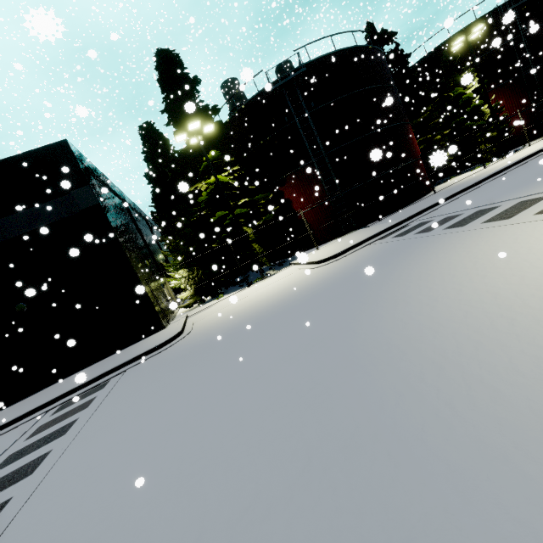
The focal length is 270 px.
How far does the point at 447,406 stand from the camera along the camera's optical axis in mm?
2793

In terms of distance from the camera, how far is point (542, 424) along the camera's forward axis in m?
2.25

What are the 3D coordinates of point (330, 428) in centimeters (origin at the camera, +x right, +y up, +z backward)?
(70, -186, -323)

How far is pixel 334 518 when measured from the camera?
2.26 meters

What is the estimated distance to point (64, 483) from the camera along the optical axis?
4.74 meters

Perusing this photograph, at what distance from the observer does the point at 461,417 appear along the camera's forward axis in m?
2.63

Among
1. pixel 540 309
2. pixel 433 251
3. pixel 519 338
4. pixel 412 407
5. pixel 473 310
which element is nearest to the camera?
pixel 412 407

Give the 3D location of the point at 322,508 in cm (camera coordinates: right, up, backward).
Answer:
(45, -208, -238)

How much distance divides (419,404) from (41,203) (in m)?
17.8

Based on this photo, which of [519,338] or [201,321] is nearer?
[519,338]

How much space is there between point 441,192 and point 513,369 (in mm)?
20539

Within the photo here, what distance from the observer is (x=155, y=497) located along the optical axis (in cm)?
341

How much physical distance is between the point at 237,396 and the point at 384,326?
9.77ft

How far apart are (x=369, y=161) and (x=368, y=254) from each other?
11.9 meters

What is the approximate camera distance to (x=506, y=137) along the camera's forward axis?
22797 millimetres

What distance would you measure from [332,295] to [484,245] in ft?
12.9

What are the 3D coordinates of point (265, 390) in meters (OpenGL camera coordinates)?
(-0.11, -2.06, -4.70)

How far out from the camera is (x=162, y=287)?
72.4ft

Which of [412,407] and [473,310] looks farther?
[473,310]

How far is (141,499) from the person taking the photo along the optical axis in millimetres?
3498

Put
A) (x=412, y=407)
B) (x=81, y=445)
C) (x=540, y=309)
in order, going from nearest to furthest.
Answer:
(x=412, y=407) → (x=540, y=309) → (x=81, y=445)

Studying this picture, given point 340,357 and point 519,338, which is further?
point 340,357

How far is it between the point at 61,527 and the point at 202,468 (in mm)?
2150
